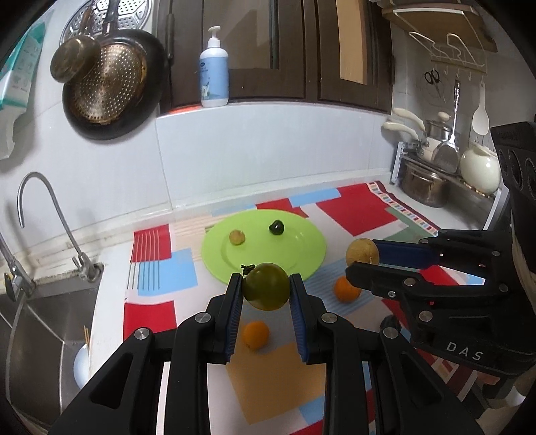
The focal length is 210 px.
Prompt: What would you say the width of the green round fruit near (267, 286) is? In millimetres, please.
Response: 26 millimetres

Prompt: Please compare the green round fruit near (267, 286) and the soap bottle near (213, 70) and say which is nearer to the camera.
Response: the green round fruit

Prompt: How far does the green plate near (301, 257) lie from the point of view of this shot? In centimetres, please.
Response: 34.7 centimetres

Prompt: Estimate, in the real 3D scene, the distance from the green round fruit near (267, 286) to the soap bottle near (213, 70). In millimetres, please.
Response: 410 millimetres

